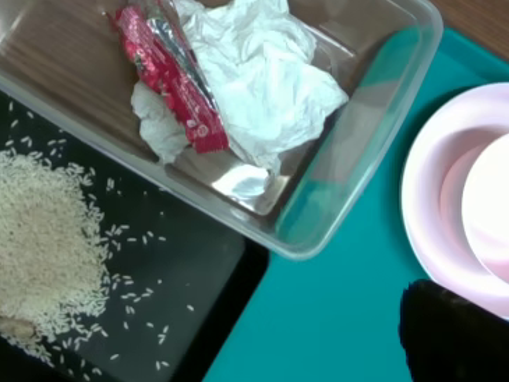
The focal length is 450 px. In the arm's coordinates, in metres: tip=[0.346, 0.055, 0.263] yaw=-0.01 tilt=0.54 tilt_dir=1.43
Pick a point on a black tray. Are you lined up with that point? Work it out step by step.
Black tray: pixel (208, 264)
Spot straight below the gripper: (160, 206)
Offset right in the image ≈ 0.038 m
Offset up in the image ≈ -0.046 m
Image right, in the arm's axes = (cos(yaw), sin(yaw)) = (cos(-0.01), sin(-0.01)) = (1.000, -0.010)
Image up, in the arm's axes = (-sin(yaw), cos(yaw)) = (0.010, 1.000)
Move = offset right × image right + offset up × image up = 0.038 × (1.000, -0.010) + (-0.046) × (0.010, 1.000) = (0.038, -0.046) m
New position = tip + move = (0.346, 0.055) + (0.038, -0.046) = (0.384, 0.009) m
Distance to move = √(0.038² + (-0.046)²) = 0.060 m
Lined up (within 0.02 m)? 0.060 ≥ 0.02, so no
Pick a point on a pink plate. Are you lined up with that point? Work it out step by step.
Pink plate: pixel (502, 108)
Spot straight below the gripper: (160, 206)
Offset right in the image ≈ 0.281 m
Offset up in the image ≈ 0.082 m
Image right, in the arm's axes = (cos(yaw), sin(yaw)) = (cos(-0.01), sin(-0.01)) = (1.000, -0.010)
Image up, in the arm's axes = (-sin(yaw), cos(yaw)) = (0.010, 1.000)
Move = offset right × image right + offset up × image up = 0.281 × (1.000, -0.010) + 0.082 × (0.010, 1.000) = (0.282, 0.079) m
New position = tip + move = (0.346, 0.055) + (0.282, 0.079) = (0.628, 0.134) m
Distance to move = √(0.282² + 0.079²) = 0.293 m
Lined up (within 0.02 m)? 0.293 ≥ 0.02, so no
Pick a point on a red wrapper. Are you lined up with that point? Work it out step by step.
Red wrapper: pixel (147, 18)
Spot straight below the gripper: (160, 206)
Offset right in the image ≈ -0.012 m
Offset up in the image ≈ 0.136 m
Image right, in the arm's axes = (cos(yaw), sin(yaw)) = (cos(-0.01), sin(-0.01)) = (1.000, -0.010)
Image up, in the arm's axes = (-sin(yaw), cos(yaw)) = (0.010, 1.000)
Move = offset right × image right + offset up × image up = -0.012 × (1.000, -0.010) + 0.136 × (0.010, 1.000) = (-0.011, 0.136) m
New position = tip + move = (0.346, 0.055) + (-0.011, 0.136) = (0.335, 0.191) m
Distance to move = √((-0.011)² + 0.136²) = 0.136 m
Lined up (within 0.02 m)? 0.136 ≥ 0.02, so no
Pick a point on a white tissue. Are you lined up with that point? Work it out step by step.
White tissue: pixel (276, 95)
Spot straight below the gripper: (160, 206)
Offset right in the image ≈ 0.087 m
Offset up in the image ≈ 0.086 m
Image right, in the arm's axes = (cos(yaw), sin(yaw)) = (cos(-0.01), sin(-0.01)) = (1.000, -0.010)
Image up, in the arm's axes = (-sin(yaw), cos(yaw)) = (0.010, 1.000)
Move = offset right × image right + offset up × image up = 0.087 × (1.000, -0.010) + 0.086 × (0.010, 1.000) = (0.088, 0.085) m
New position = tip + move = (0.346, 0.055) + (0.088, 0.085) = (0.434, 0.140) m
Distance to move = √(0.088² + 0.085²) = 0.122 m
Lined up (within 0.02 m)? 0.122 ≥ 0.02, so no
